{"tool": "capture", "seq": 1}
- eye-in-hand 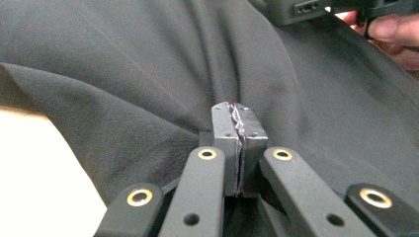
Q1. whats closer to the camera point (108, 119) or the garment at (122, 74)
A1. point (108, 119)

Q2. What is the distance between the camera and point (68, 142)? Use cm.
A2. approx. 10.1 cm

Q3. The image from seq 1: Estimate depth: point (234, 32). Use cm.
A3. approx. 16.5 cm

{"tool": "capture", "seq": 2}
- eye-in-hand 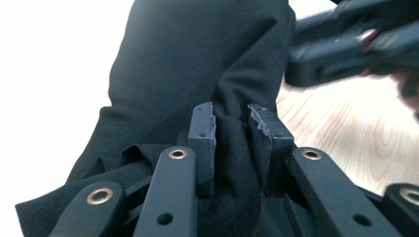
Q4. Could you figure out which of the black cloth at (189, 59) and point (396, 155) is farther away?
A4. point (396, 155)

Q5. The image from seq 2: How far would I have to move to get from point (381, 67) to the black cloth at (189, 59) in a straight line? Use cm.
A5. approx. 12.1 cm

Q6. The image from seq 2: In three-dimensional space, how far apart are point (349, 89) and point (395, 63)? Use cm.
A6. approx. 18.7 cm

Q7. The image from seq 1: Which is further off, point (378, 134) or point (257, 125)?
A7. point (378, 134)

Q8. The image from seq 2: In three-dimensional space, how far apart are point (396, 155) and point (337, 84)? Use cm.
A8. approx. 10.0 cm

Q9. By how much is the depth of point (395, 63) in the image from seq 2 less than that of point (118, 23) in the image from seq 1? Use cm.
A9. 4.5 cm

